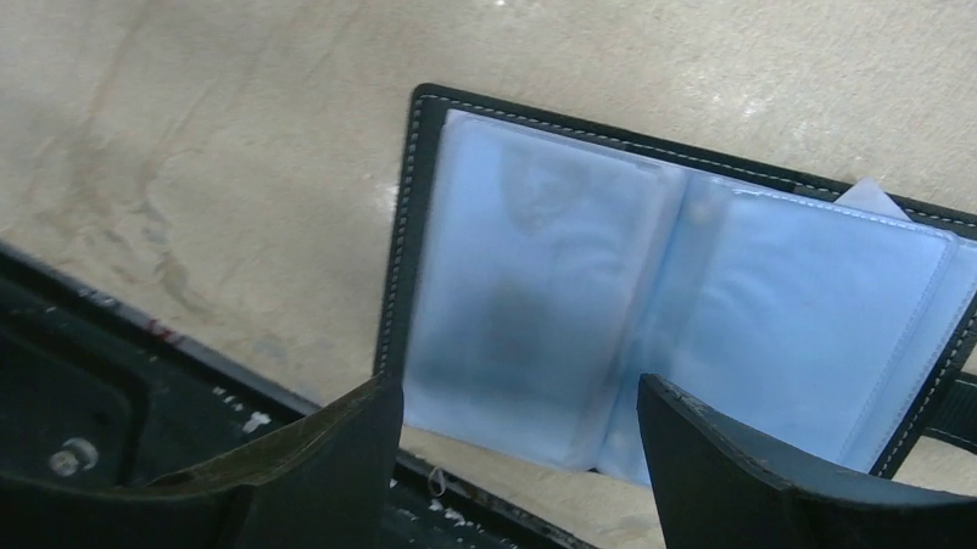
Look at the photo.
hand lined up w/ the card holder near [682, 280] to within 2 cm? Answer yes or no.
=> no
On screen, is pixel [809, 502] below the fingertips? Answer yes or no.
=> Yes.
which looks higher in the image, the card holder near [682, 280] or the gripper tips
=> In the image, the card holder near [682, 280] appears higher than the gripper tips.
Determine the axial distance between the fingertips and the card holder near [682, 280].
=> 0.7 in ahead.
